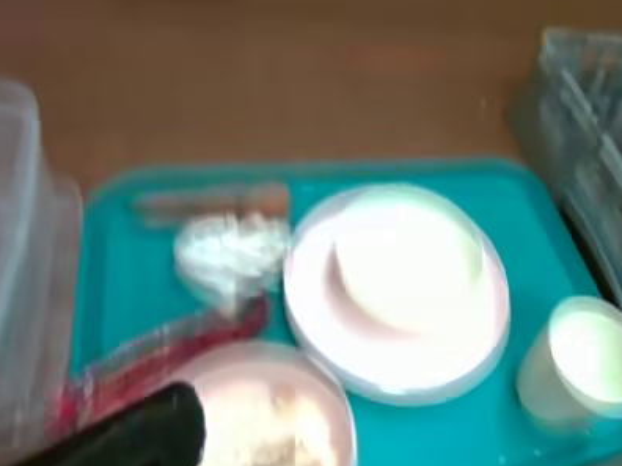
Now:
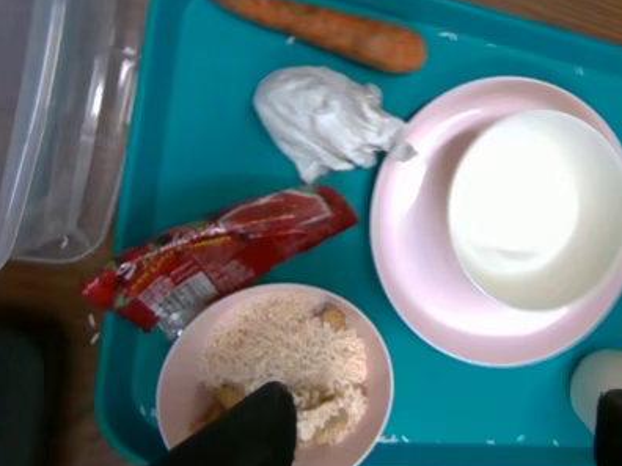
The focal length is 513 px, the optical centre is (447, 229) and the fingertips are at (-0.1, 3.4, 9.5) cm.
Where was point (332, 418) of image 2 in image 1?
out of view
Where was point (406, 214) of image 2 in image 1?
[315, 298]
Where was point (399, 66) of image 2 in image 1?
[273, 207]
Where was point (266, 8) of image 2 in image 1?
[169, 200]
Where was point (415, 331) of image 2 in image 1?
[360, 389]
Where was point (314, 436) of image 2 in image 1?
out of view
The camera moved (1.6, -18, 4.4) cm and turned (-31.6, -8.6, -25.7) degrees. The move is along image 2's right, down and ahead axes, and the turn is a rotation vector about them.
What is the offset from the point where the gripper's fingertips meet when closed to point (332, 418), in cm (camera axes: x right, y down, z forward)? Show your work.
Match in image 1: out of view, so can't triangulate
Depth ≈ 29.4 cm
Right of the camera = (x − centre x) × depth / focal length = (332 − 447) × 29.4 / 513 = -6.6 cm
Down from the camera = (y − centre y) × depth / focal length = (418 − 229) × 29.4 / 513 = 10.8 cm
Offset = (right, down, depth) − fingertips = (-6.6, 10.8, 29.4) − (-0.1, 3.4, 9.5) = (-6.5, 7.4, 19.9) cm
If I closed now, would that point be between the fingertips? no
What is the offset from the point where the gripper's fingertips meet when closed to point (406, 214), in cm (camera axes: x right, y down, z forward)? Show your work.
Match in image 1: (315, 298)
Lens distortion: small
Without the rotation = (315, 298) rotated by (31.6, 8.6, 25.7) degrees = (434, -42)
Shift in y = -42 − 214 = -256 px
Pixels from centre = -42 − 229 = -271 px
Depth = (focal length × move down − pixels from centre × move ahead) / shift = (513 × (-18) − (-271) × 4.4) / (-256) = (-9234 − (-1192.4)) / (-256) = -8041.6 / (-256) = 31.4 cm
Right of the camera = (x − centre x) × depth / focal length = (406 − 447) × 31.4 / 513 = -2.5 cm
Down from the camera = (y − centre y) × depth / focal length = (214 − 229) × 31.4 / 513 = -0.9 cm
Offset = (right, down, depth) − fingertips = (-2.5, -0.9, 31.4) − (-0.1, 3.4, 9.5) = (-2.4, -4.3, 21.9) cm
If I closed now, would that point be between the fingertips? no
